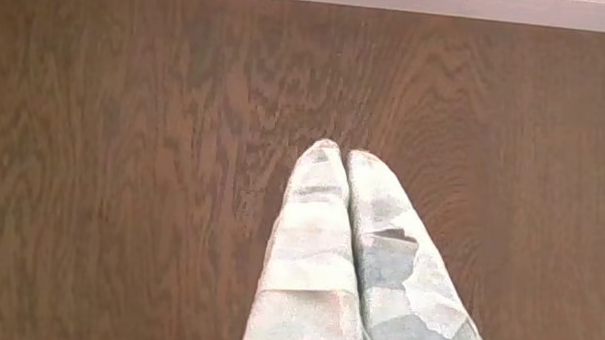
Question: How far from the camera would you say the surface at (x=554, y=223) is? Tell me briefly.
Answer: From the lens, the surface at (x=554, y=223) is about 657 millimetres away.

Question: Could you tell me how far apart the surface at (x=506, y=23) and the surface at (x=554, y=223) really are? Tell me briefly.
Answer: Measured point to point, the surface at (x=506, y=23) and the surface at (x=554, y=223) are 223 millimetres apart.

Question: The surface at (x=127, y=63) is how far from the camera? Tell me briefly.
Answer: The camera sees the surface at (x=127, y=63) at a depth of 668 millimetres.

Question: Can you measure the surface at (x=5, y=179) to the surface at (x=98, y=229)? Tell me briefly.
Answer: The straight-line distance between the surface at (x=5, y=179) and the surface at (x=98, y=229) is 112 millimetres.

